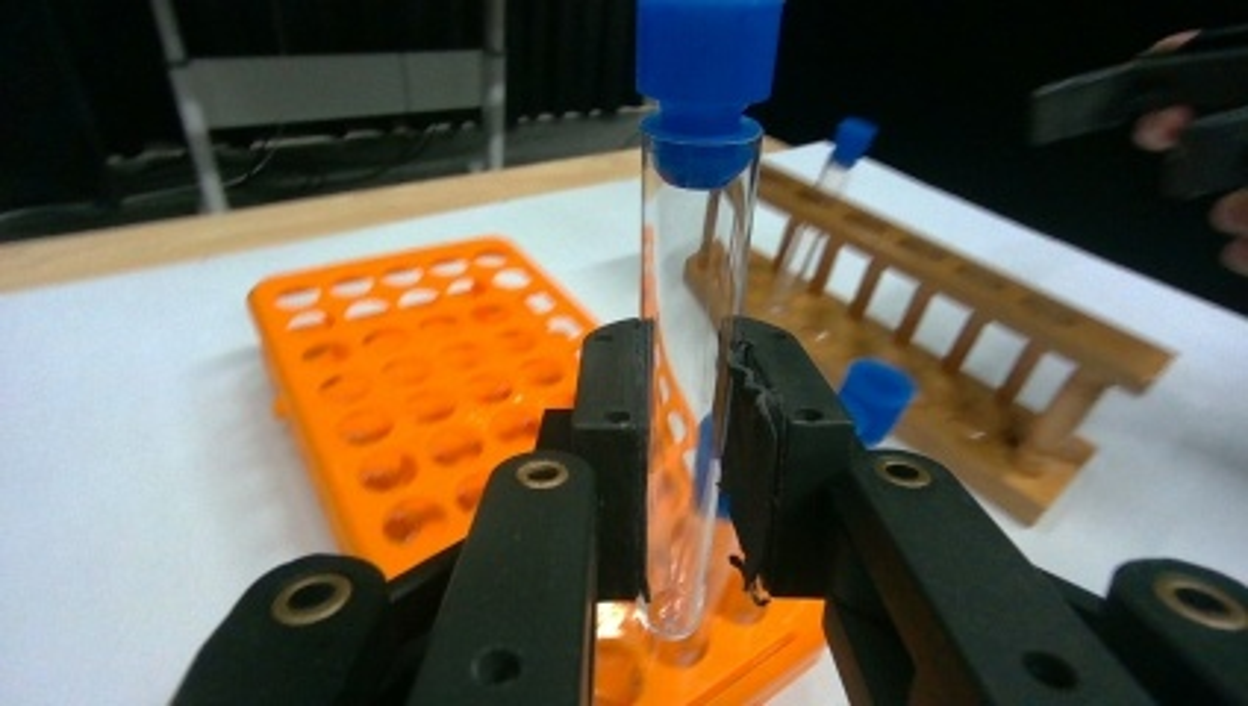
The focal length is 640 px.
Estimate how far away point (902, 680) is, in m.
0.065
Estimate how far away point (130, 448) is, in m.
0.254
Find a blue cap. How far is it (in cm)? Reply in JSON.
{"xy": [878, 389], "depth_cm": 15.2}
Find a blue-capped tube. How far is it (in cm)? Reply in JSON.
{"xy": [704, 36], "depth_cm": 5.6}
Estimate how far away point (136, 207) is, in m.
1.644
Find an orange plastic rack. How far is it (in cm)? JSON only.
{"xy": [422, 339], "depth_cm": 25.7}
